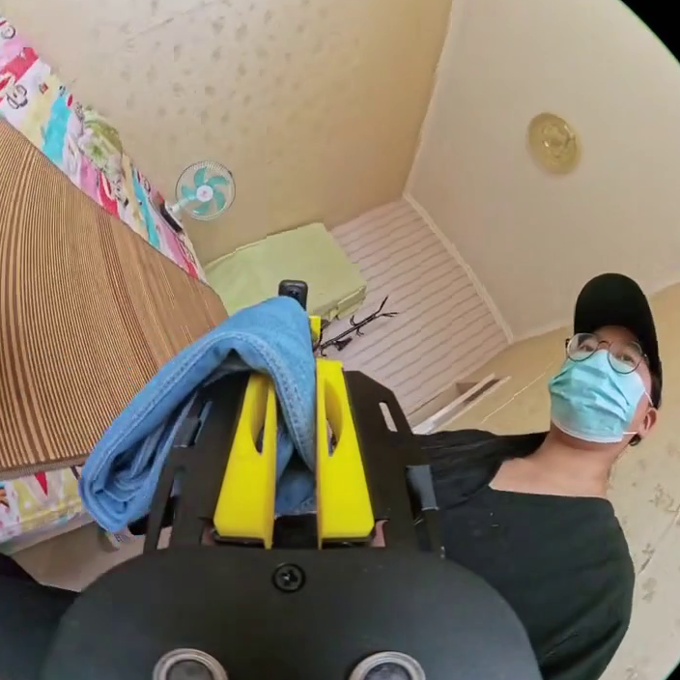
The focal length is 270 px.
From the camera's point of view, which is nearer: the small fan seen at [203, 190] or the point at [126, 273]?
the point at [126, 273]
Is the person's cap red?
No, the cap is black.
how far is it the point at [514, 287] to the small fan seen at [203, 190]
2.90 m
State how much farther from the camera the point at [534, 314] is than the point at [99, 409].
2.11 m
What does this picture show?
A gripper with yellow fingers holds a piece of blue denim beside a striped wood-grain surface, while a person in a cap, glasses and a face mask stands nearby in a room with a fan.
Which one is closer to the lens, the point at [405, 149] or the point at [287, 132], in this image?
the point at [287, 132]
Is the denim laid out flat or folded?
It's folded.
